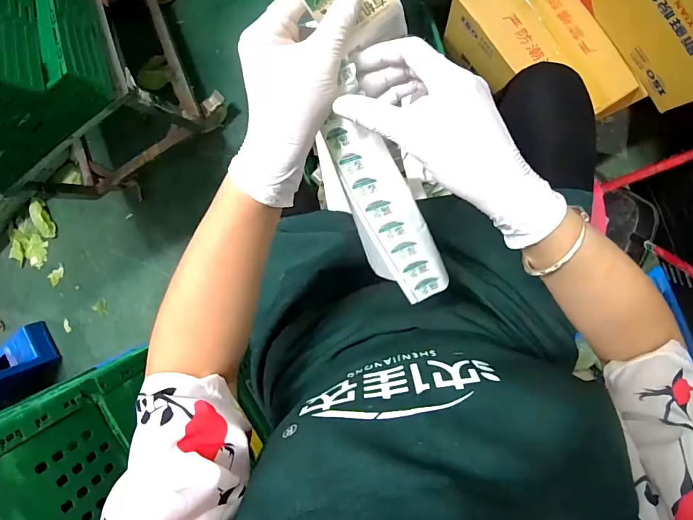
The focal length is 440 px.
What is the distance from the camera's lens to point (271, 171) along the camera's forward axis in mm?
279

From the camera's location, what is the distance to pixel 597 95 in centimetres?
67.7

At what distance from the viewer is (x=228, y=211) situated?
11.68 inches

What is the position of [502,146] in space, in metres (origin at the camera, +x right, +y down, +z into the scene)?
(0.097, -0.070, 0.255)

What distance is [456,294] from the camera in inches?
18.03

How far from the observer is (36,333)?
4.228 ft

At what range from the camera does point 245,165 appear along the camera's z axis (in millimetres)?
287

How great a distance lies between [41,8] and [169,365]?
652 millimetres

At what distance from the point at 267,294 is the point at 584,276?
1.312 feet

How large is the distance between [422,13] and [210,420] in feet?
3.198

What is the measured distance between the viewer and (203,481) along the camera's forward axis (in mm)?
226

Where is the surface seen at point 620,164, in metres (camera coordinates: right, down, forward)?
(0.738, -0.251, 0.998)

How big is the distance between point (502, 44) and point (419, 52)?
0.546 m

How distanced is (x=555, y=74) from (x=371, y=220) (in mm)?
339

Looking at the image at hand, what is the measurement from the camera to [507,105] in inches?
20.12

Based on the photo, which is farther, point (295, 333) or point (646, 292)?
point (295, 333)

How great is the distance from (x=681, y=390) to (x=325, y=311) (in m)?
0.407

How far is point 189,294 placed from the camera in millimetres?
313

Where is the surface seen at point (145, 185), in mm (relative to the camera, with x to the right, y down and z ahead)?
(-609, -224, 1228)
